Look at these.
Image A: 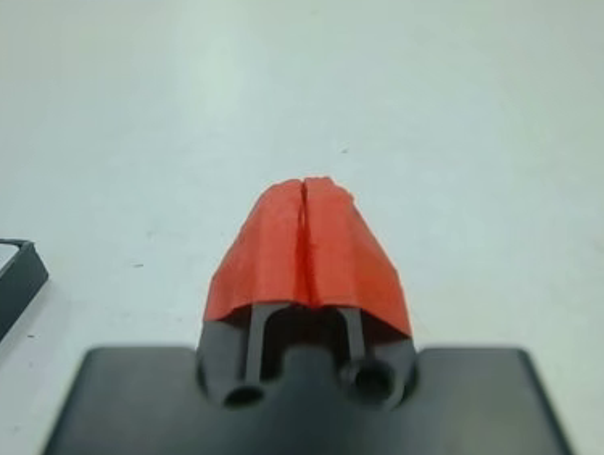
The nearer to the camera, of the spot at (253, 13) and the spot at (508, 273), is the spot at (508, 273).
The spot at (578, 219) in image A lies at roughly 223 mm from the camera.
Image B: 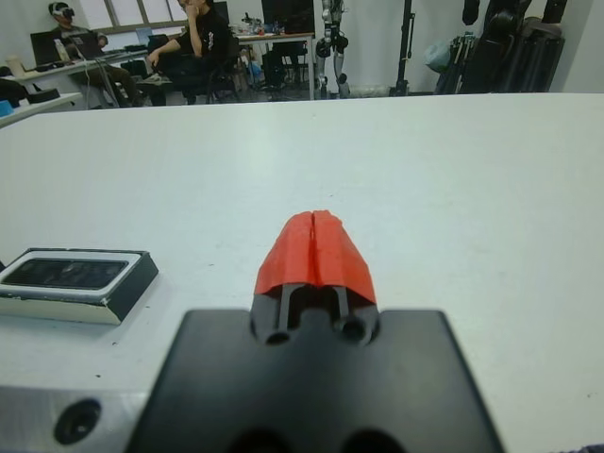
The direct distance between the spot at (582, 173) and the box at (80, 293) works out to 455 mm.
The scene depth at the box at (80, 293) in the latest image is 169 mm.
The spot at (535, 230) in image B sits 224 mm from the camera.
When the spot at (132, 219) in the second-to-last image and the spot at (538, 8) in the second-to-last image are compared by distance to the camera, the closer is the spot at (132, 219) in the second-to-last image.
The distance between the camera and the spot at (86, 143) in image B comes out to 489 mm.
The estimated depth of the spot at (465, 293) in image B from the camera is 177 mm.
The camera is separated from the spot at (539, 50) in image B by 1720 mm.
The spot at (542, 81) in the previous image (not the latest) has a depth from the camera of 354 mm.
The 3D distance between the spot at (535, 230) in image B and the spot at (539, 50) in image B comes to 2297 mm.
